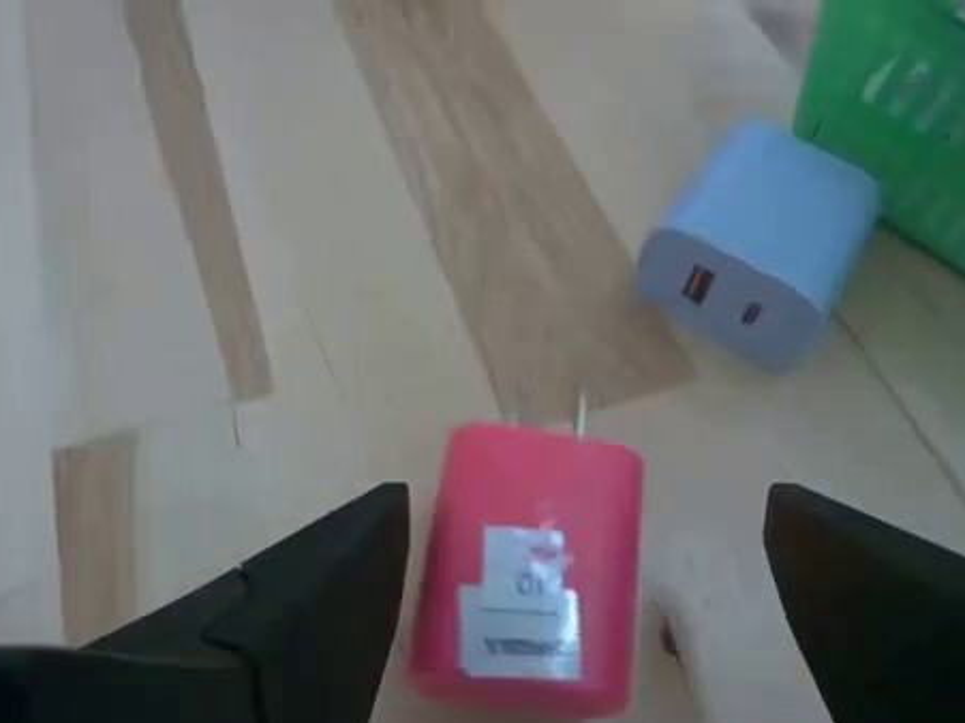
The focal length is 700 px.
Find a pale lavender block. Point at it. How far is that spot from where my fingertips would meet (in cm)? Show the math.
Where the fingertips would meet: at (592, 508), depth ≈ 10.9 cm
Pale lavender block: at (758, 238), depth ≈ 14.7 cm
Ahead = object depth − fingertip depth = 14.7 − 10.9 = 3.8 cm
Right of the fingertips ≈ 3.9 cm
Down from the fingertips ≈ -5.1 cm
Straight-line distance = √(ahead² + right² + down²) = √(3.8² + 3.9² + (-5.1)²) = 7.5 cm
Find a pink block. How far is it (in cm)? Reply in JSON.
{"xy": [527, 576], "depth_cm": 10.0}
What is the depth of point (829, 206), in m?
0.154
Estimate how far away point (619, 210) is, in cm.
18.4
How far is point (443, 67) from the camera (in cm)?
20.8
